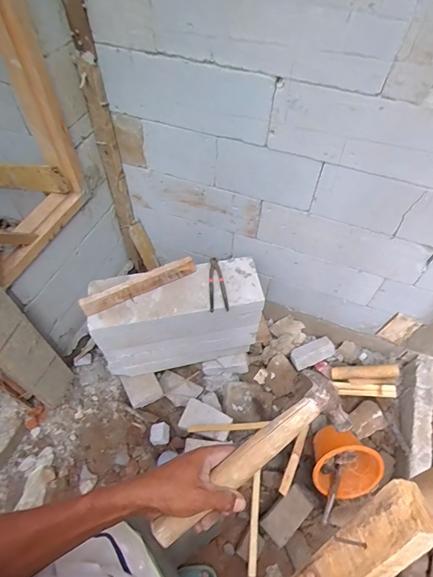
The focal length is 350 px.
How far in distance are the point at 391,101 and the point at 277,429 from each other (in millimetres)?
816

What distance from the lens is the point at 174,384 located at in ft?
5.17

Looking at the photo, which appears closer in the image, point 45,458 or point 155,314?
point 155,314

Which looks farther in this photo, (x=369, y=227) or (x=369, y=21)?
(x=369, y=227)

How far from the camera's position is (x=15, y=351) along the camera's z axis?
44.11 inches

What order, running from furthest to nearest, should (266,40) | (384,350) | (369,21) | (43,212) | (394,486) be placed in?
(384,350) > (43,212) > (266,40) > (369,21) > (394,486)

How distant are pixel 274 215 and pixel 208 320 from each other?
44.4cm

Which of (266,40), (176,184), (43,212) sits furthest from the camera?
(176,184)

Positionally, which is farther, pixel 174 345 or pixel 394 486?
pixel 174 345

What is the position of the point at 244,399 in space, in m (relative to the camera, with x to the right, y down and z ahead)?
(0.124, 0.484, 1.529)

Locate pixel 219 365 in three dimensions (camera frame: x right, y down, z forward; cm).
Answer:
(1.2, 34.0, 155.4)

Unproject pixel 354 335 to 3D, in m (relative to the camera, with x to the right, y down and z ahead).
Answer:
(0.642, 0.221, 1.628)

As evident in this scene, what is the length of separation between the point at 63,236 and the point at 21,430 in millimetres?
780

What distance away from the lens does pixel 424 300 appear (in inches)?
50.95

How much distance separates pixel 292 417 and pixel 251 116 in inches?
33.67

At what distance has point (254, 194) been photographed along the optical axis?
4.006ft

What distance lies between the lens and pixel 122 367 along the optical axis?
4.623 feet

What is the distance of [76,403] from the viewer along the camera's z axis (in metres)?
1.47

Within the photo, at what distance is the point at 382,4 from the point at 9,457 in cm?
177.3

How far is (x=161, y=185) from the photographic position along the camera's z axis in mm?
1312

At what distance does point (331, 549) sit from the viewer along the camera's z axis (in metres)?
0.43

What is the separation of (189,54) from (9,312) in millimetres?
895

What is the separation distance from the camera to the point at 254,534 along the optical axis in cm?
127.4
